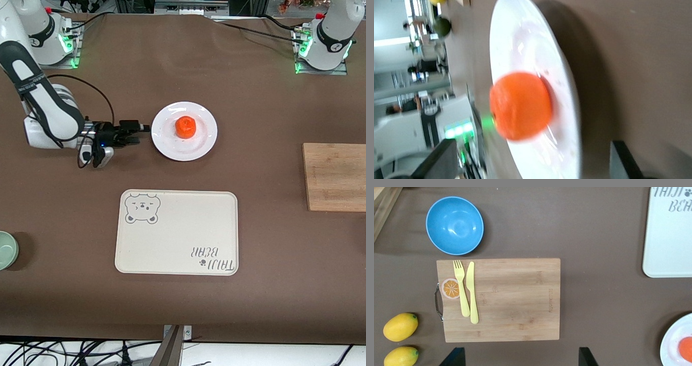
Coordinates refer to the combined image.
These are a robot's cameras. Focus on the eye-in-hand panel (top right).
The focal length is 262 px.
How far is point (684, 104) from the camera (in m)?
0.137
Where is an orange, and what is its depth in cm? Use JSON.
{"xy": [521, 106], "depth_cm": 24.3}
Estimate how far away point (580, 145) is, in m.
0.188
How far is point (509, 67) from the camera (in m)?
0.329
